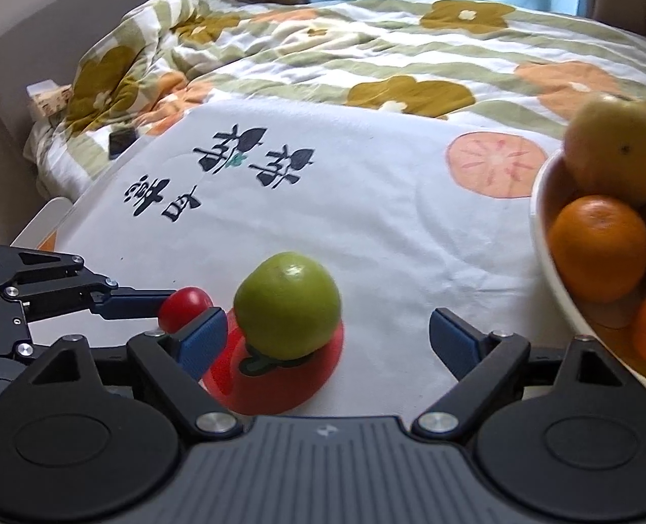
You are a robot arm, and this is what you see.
From the look of it, the point at 616,266 is 14.1 cm from the camera.
From where the picture was taken, the point at 596,326 is about 15.7 cm away.
Between the point at 360,204 and the point at 176,315, the nearer to the camera turns out to be the point at 176,315.
